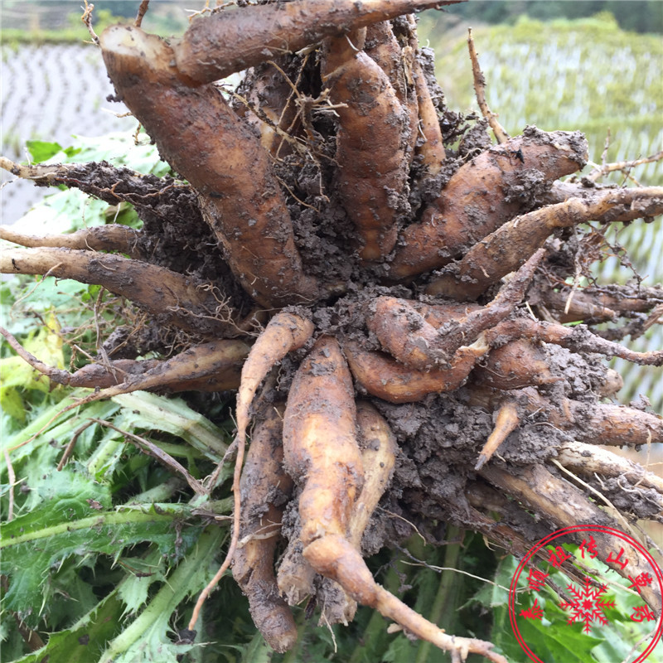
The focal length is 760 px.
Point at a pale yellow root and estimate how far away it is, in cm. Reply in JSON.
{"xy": [250, 380], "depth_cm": 26.0}
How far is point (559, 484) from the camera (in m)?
0.281
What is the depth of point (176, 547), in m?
0.324
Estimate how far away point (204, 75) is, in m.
0.233
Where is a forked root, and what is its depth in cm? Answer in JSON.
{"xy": [212, 163], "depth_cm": 25.0}
